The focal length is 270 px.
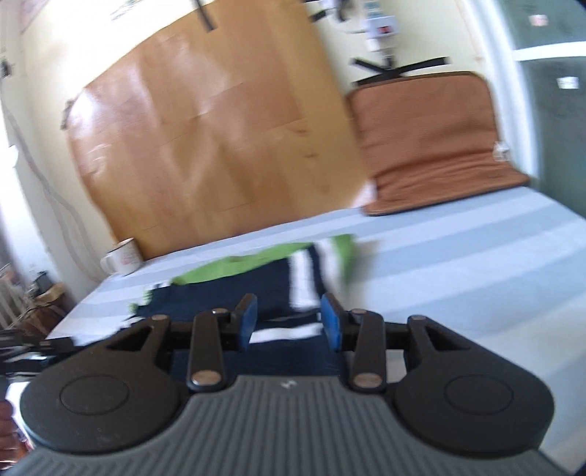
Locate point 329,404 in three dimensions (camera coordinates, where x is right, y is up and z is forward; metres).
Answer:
(0.010, -0.035, 0.049)

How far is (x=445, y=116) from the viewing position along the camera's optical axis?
45.4 centimetres

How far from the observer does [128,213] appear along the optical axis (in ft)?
2.240

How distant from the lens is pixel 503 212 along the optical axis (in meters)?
0.273

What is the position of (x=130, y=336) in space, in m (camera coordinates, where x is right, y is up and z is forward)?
(-0.048, -0.032, 0.073)

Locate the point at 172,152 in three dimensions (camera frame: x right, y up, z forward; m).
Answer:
(-0.259, 0.205, 0.592)

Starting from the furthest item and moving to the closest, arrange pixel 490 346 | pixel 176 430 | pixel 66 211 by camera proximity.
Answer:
pixel 66 211, pixel 490 346, pixel 176 430

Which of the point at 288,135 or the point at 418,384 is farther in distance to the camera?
the point at 288,135

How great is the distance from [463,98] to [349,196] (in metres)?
0.352

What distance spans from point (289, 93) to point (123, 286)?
1.860ft

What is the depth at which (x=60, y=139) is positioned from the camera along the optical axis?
62.7 cm

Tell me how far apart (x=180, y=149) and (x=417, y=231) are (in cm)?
53.1

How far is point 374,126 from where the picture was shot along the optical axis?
494 mm

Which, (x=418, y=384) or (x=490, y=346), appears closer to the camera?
(x=418, y=384)

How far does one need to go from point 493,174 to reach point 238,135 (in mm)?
519

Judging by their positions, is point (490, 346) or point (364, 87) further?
point (364, 87)

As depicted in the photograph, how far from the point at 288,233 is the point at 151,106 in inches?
17.87

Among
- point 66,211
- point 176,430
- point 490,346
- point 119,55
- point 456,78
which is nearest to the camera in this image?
point 176,430

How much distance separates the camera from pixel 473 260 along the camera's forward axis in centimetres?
22.9

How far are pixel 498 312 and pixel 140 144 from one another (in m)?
0.744

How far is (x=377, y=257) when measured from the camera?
0.310m

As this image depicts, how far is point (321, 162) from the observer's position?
55.0cm

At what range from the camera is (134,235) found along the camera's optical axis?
2.342 feet
